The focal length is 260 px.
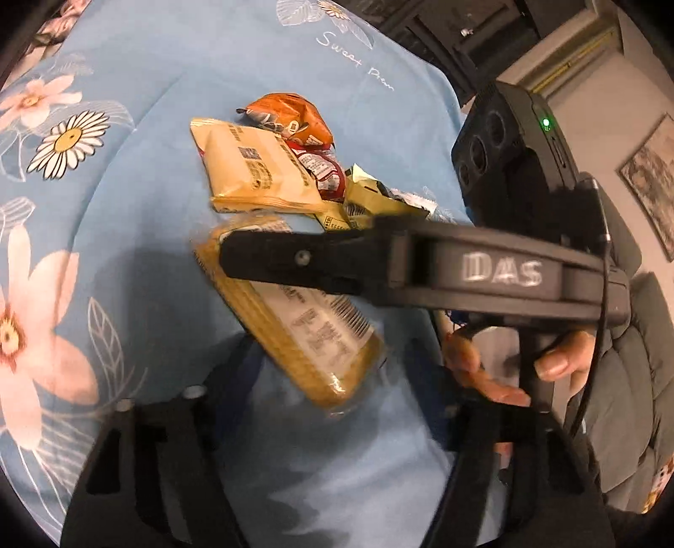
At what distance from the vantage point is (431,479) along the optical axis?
0.143 meters

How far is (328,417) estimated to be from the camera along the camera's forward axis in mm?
133

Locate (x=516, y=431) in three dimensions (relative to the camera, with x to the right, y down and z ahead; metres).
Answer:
(0.071, 0.062, 0.070)

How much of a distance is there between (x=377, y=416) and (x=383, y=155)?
439mm

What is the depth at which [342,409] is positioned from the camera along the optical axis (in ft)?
0.464

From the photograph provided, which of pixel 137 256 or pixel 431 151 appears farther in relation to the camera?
pixel 431 151

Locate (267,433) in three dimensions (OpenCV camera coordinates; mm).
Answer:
(-35, 79, 108)

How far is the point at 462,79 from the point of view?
3.113 ft

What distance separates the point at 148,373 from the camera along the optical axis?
0.292 feet

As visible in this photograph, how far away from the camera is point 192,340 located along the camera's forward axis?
0.368 ft

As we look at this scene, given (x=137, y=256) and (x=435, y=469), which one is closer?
(x=137, y=256)

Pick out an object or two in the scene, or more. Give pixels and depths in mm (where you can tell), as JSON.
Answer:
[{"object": "floral sheet", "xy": [148, 169], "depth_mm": 137}, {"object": "cracker pack", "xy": [302, 332]}]

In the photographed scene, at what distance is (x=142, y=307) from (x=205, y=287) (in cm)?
3.9

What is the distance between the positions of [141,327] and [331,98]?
0.418 meters

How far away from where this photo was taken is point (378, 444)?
0.459ft

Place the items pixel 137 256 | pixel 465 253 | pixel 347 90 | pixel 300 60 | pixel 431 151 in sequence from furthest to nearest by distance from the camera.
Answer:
pixel 431 151 > pixel 347 90 > pixel 300 60 > pixel 137 256 > pixel 465 253

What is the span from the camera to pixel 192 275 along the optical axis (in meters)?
0.129

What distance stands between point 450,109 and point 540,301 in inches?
24.28
